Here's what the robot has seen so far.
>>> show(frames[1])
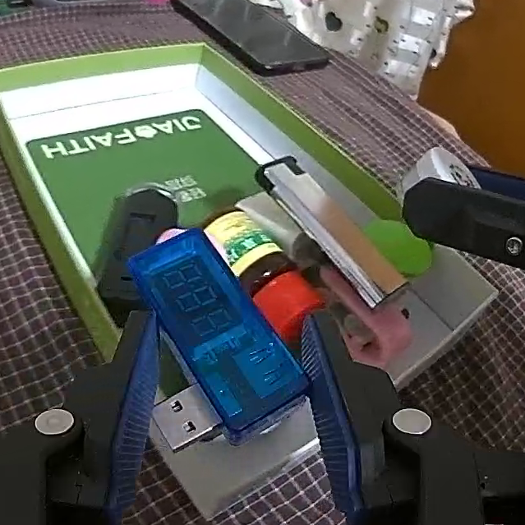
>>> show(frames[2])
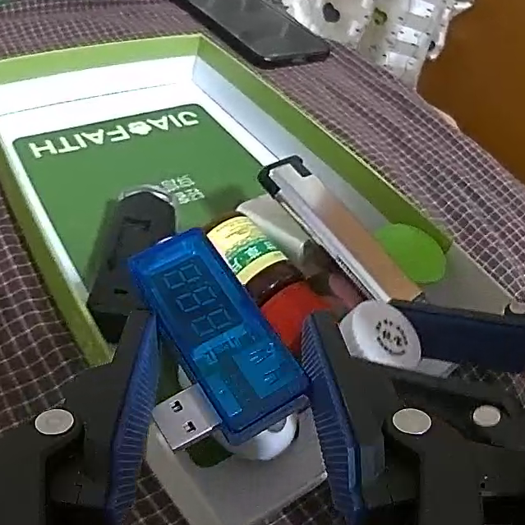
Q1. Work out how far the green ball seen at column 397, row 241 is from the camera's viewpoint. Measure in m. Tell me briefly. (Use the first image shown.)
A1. Around 0.212 m.

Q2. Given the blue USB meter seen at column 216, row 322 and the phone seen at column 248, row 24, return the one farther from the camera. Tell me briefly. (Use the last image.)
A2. That's the phone.

